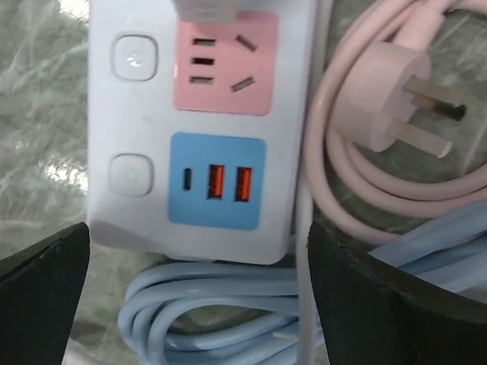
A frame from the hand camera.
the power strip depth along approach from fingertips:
3 cm
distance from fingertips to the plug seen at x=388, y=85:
8 cm
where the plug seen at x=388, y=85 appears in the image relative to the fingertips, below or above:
above
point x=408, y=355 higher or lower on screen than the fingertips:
lower
